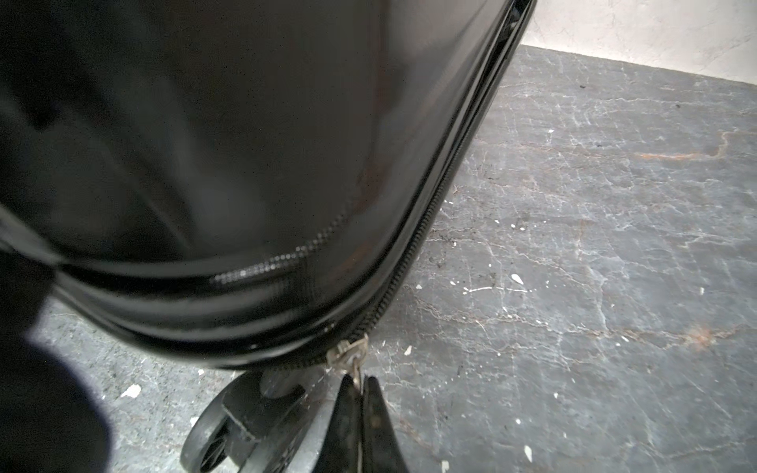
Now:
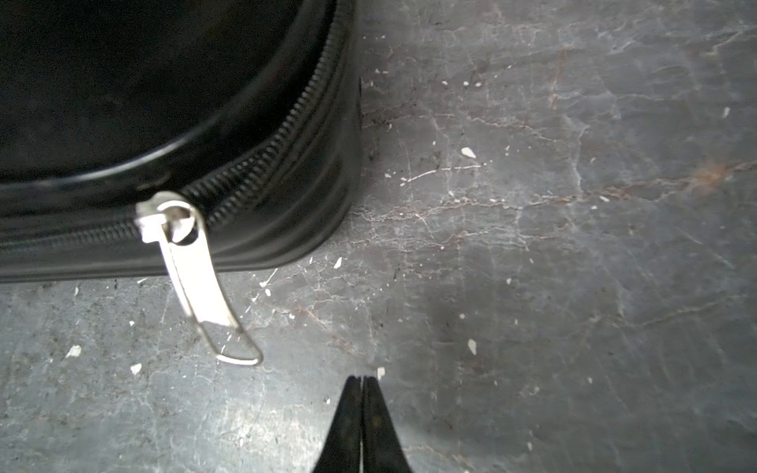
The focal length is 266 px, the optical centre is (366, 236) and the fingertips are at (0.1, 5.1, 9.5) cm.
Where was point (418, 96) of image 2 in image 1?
[477, 227]
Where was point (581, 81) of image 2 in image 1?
[598, 244]
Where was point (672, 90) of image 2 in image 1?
[662, 266]
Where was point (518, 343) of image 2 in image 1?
[568, 457]
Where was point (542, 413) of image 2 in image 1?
out of view
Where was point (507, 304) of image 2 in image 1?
[556, 417]
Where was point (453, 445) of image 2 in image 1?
out of view
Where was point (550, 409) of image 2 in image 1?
out of view
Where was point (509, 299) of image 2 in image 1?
[557, 413]
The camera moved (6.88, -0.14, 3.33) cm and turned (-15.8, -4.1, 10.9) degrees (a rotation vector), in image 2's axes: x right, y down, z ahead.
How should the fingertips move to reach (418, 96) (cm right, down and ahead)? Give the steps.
Same point in image 1: (477, 227)
Lens distortion: small
Without the rotation = (477, 227) rotated by (15.8, 4.1, -10.9) degrees = (496, 124)
Parallax in x = 496 - 418 = 78 px
Pixels from centre = 496 - 366 = 130 px
Depth = (focal length * move right - pixels from centre * move ahead) / parallax = (266 * 6.88 - 130 * 3.33) / 78 = (1830.08 - 432.9) / 78 = 1397.18 / 78 = 17.9 cm
Right of the camera ≈ 3.5 cm
Down from the camera ≈ -8.8 cm
Offset = (right, down, depth) - fingertips = (3.5, -8.8, 17.9) - (0.1, 5.1, 9.5) = (3.4, -13.9, 8.4) cm
Would closing now pinch that exact spot? no
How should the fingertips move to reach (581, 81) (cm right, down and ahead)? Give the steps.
Same point in image 1: (598, 244)
Lens distortion: small
Without the rotation = (598, 244) rotated by (15.8, 4.1, -10.9) degrees = (638, 115)
Parallax in x = 638 - 581 = 57 px
Pixels from centre = 638 - 366 = 272 px
Depth = (focal length * move right - pixels from centre * move ahead) / parallax = (266 * 6.88 - 272 * 3.33) / 57 = (1830.08 - 905.76) / 57 = 924.32 / 57 = 16.2 cm
Right of the camera ≈ 13.2 cm
Down from the camera ≈ -8.9 cm
Offset = (right, down, depth) - fingertips = (13.2, -8.9, 16.2) - (0.1, 5.1, 9.5) = (13.1, -14.0, 6.7) cm
Would closing now pinch that exact spot? no
